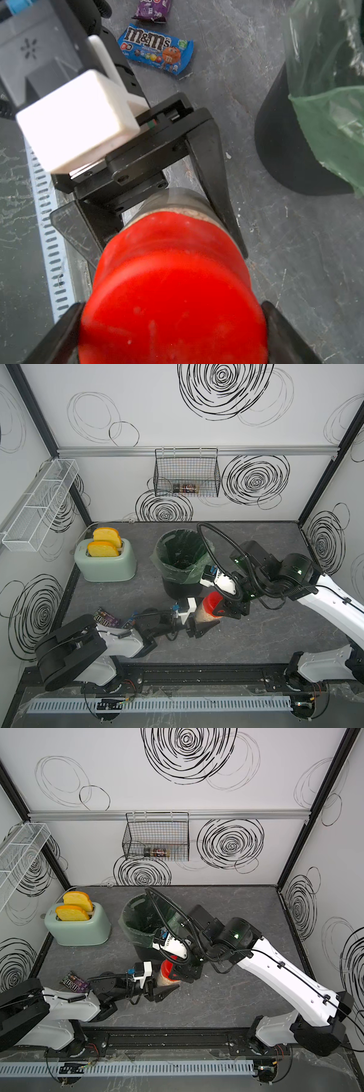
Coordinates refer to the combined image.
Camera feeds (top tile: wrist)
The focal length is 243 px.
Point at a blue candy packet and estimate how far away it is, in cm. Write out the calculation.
Pixel: (154, 49)
Endpoints: (120, 36), (190, 60)
Size in the image = √((190 − 120)² + (60 − 36)²) = 74 px
Real size ≈ 12.9 cm
Distance = focal length × real size ÷ size in the image = 243 × 12.9 ÷ 74 = 42.4 cm
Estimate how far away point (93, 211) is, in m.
0.16
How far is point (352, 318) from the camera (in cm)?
33.6
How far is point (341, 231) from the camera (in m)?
0.35
